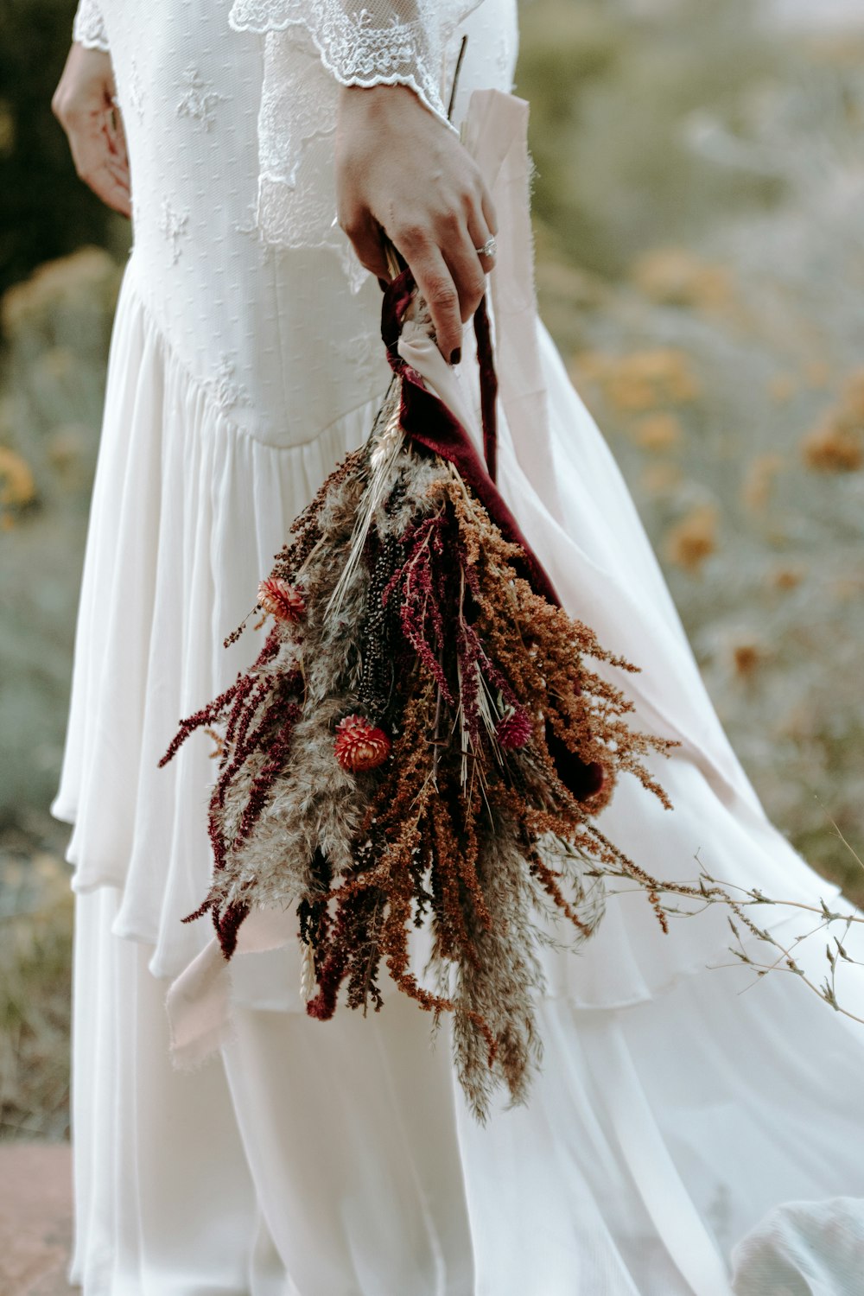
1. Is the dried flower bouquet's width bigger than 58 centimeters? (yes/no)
no
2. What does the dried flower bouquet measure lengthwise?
51.0 centimeters
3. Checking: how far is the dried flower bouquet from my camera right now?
106.6 centimeters
